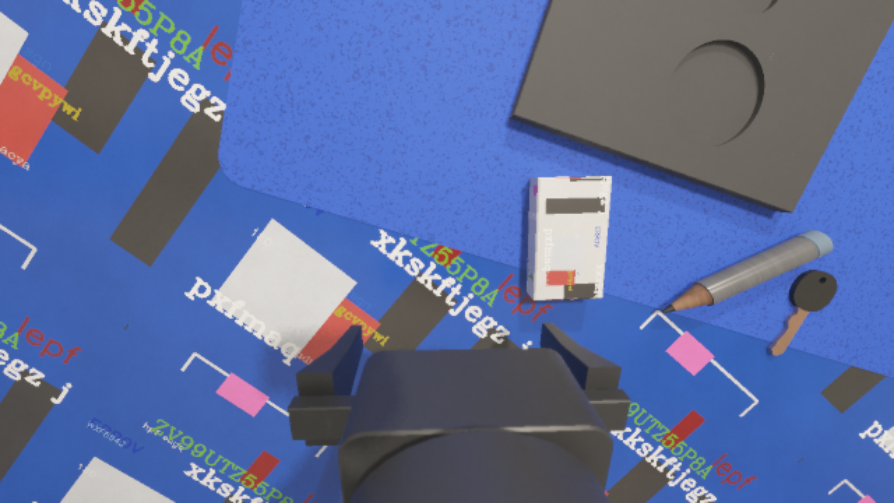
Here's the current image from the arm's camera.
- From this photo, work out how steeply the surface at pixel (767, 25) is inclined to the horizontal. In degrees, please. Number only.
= 0
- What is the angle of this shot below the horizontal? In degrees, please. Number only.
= 78
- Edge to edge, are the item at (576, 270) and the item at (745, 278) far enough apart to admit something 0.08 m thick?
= no
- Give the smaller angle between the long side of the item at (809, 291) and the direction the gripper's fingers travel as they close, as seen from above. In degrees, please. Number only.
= 79
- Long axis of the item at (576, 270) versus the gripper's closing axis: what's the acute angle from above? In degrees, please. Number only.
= 88
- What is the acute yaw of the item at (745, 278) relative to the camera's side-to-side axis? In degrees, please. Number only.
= 26
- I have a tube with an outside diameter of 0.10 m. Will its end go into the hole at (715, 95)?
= no
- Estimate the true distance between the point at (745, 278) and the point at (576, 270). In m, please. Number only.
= 0.09
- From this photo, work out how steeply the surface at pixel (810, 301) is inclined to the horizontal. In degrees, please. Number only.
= 0
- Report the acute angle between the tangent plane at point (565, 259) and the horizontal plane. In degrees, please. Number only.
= 0
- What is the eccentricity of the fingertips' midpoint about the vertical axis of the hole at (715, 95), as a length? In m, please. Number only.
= 0.17
